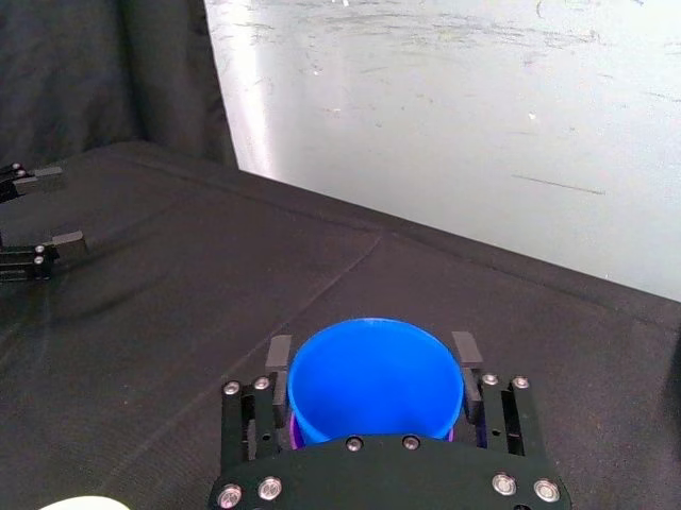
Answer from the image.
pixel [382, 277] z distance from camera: 37.1cm.
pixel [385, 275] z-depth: 37.3cm.
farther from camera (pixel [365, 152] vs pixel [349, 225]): Pixel [365, 152].
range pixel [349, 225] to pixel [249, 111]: 61.4cm.
